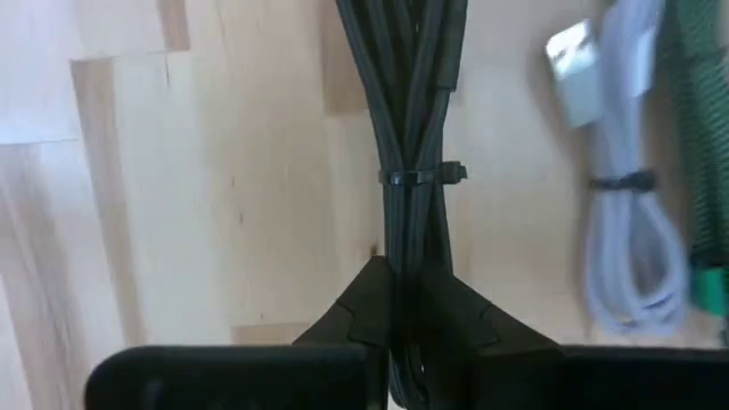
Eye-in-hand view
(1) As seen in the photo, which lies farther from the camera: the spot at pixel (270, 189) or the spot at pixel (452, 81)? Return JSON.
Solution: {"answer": "spot at pixel (270, 189)"}
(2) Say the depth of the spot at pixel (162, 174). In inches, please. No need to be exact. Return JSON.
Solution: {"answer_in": 5}
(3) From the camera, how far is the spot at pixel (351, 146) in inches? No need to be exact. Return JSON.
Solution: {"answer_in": 5}
